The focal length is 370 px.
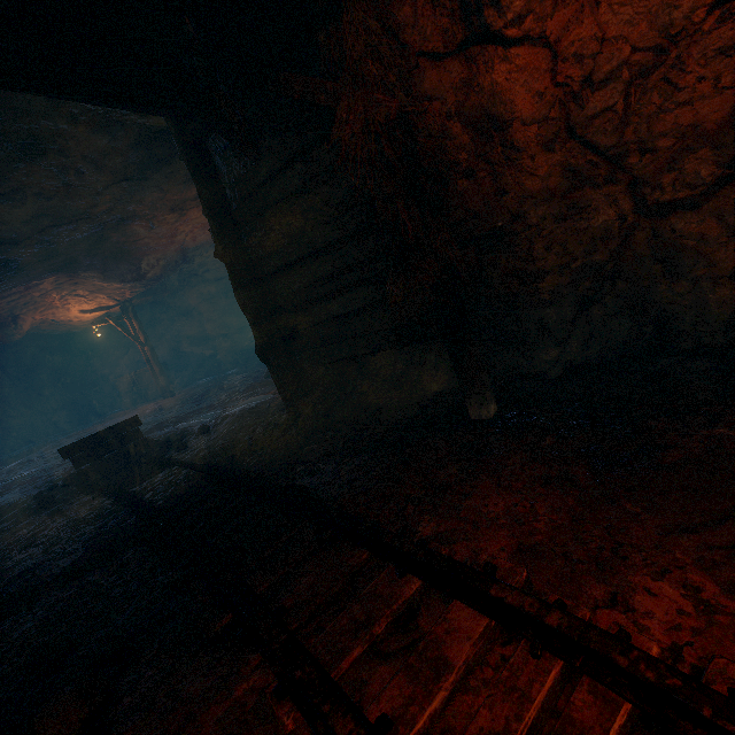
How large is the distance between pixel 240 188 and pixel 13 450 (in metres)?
23.5

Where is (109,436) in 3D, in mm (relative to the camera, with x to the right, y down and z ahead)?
(-4327, 1166, 6168)

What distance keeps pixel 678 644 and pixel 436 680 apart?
89 cm

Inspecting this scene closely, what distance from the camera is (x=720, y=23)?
2.29 metres

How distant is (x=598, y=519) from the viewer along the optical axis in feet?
6.48

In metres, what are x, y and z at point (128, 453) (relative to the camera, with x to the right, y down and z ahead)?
(-4.13, 1.47, 6.33)

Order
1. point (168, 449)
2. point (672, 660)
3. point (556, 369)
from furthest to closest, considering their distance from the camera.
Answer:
point (168, 449) > point (556, 369) > point (672, 660)

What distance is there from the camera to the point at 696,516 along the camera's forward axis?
5.98ft

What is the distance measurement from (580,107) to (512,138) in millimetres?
505

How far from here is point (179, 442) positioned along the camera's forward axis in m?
6.53

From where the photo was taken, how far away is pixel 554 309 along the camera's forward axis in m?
3.64

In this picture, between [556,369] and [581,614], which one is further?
[556,369]

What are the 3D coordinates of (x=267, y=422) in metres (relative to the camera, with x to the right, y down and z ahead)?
(-1.62, 0.88, 5.94)

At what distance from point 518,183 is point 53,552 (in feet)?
18.6

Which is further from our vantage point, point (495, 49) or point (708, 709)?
point (495, 49)

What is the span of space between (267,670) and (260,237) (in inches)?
183

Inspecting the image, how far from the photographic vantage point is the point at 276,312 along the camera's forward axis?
515cm

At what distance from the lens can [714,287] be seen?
113 inches

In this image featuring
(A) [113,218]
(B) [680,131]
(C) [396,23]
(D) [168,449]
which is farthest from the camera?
(A) [113,218]

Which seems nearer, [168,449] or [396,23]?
[396,23]

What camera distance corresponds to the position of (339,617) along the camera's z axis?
1781 millimetres

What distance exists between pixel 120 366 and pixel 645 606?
1074 inches

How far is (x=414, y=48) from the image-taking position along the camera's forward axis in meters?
3.04
